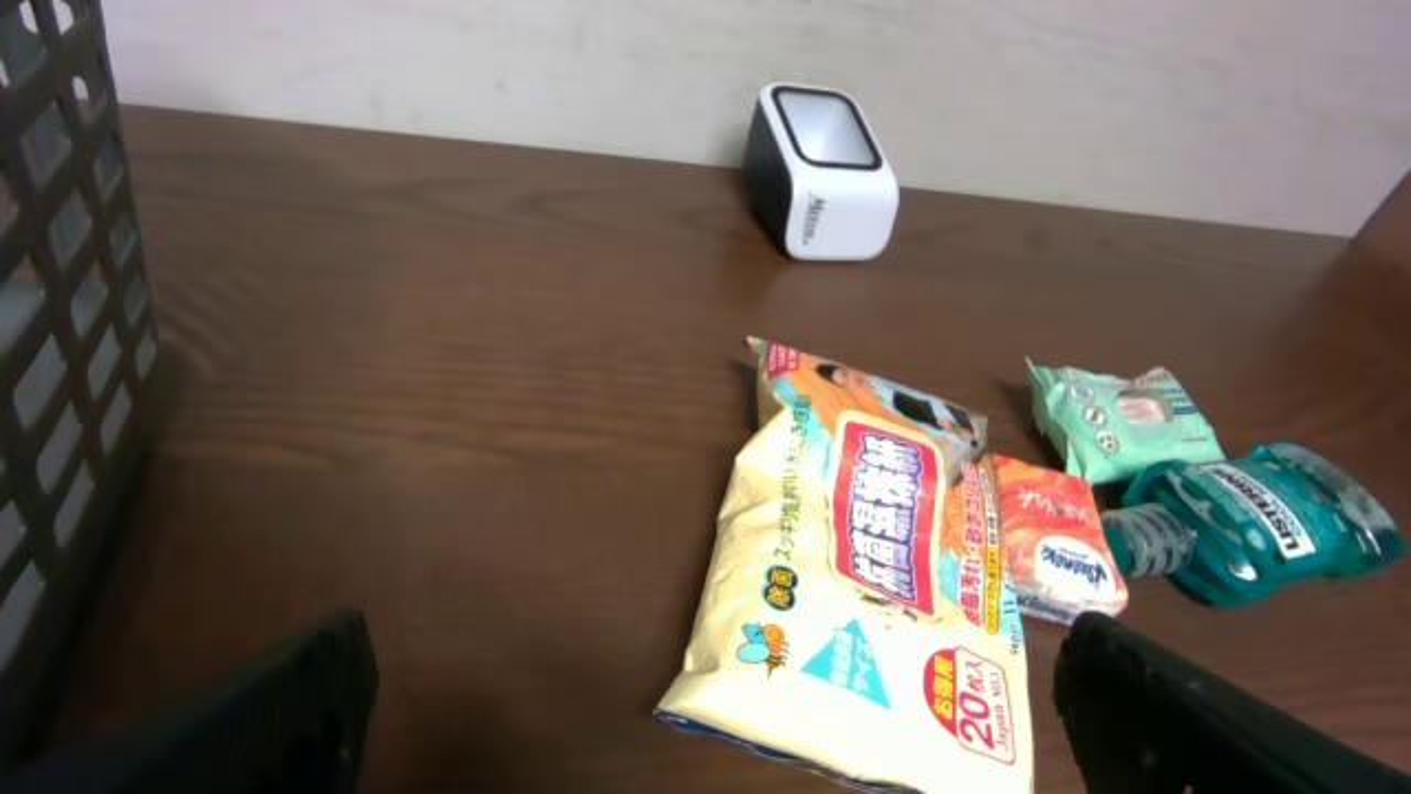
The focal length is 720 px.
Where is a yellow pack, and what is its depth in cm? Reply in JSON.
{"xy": [854, 673], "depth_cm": 23.3}
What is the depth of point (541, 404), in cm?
34.3
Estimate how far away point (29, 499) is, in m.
0.184
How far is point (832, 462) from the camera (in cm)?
29.8
